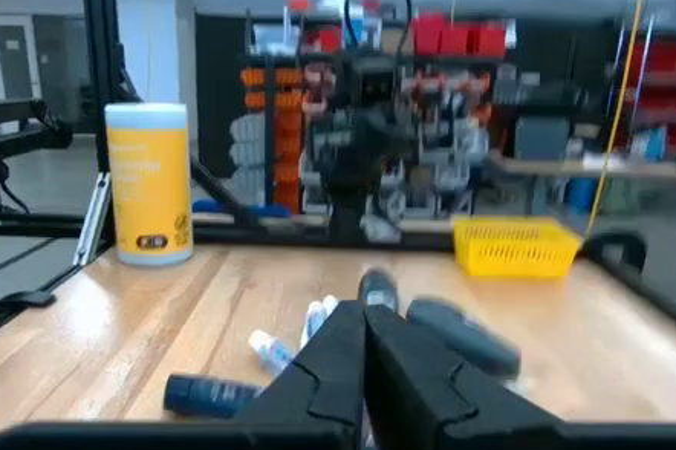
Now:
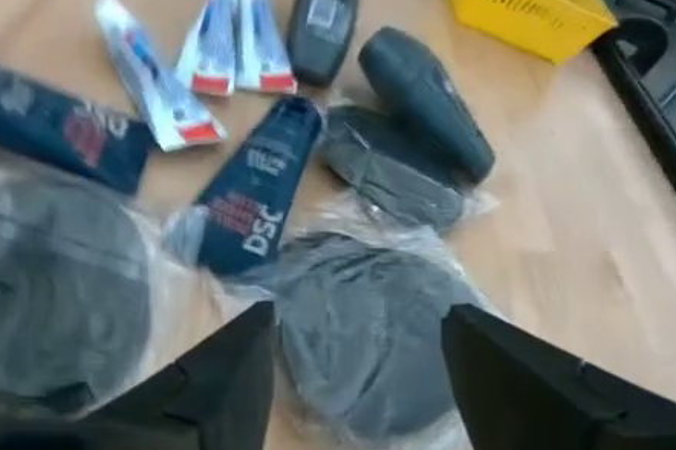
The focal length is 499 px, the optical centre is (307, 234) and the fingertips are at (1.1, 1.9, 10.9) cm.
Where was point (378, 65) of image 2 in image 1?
[417, 320]
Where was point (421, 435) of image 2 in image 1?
out of view
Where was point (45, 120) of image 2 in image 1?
[242, 401]
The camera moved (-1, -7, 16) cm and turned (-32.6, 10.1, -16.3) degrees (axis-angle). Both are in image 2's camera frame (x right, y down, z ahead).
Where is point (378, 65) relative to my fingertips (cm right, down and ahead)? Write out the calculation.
Same point in image 1: (417, 320)
Lens distortion: small
With the camera's turn undone = (417, 320) rotated by (32.6, -10.1, 16.3) degrees = (342, 45)
Shift in x = 342 - 378 = -36 px
Pixels from centre = 342 - 307 = 35 px
Depth = (focal length * move right - pixels from centre * move ahead) / shift = (499 * (-1) - 35 * 16) / (-36) = (-499 - 560) / (-36) = -1059 / (-36) = 29.4 cm
Right of the camera = (x - centre x) * depth / focal length = (378 - 307) * 29.4 / 499 = 4.2 cm
Down from the camera = (y - centre y) * depth / focal length = (65 - 234) * 29.4 / 499 = -10.0 cm
From the fingertips = (right, down, depth) - fingertips = (4.2, -10.0, 29.4) - (1.1, 1.9, 10.9) = (3.1, -11.9, 18.5) cm
Would the fingertips close on that exact spot? no
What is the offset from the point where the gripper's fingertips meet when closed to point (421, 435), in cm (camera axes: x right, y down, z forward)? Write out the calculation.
Same point in image 1: out of view, so can't triangulate
Depth ≈ 19.6 cm
Right of the camera = (x - centre x) * depth / focal length = (421 - 307) * 19.6 / 499 = 4.5 cm
Down from the camera = (y - centre y) * depth / focal length = (435 - 234) * 19.6 / 499 = 7.9 cm
From the fingertips = (right, down, depth) - fingertips = (4.5, 7.9, 19.6) - (1.1, 1.9, 10.9) = (3.4, 6.0, 8.7) cm
Would the fingertips close on that exact spot? no
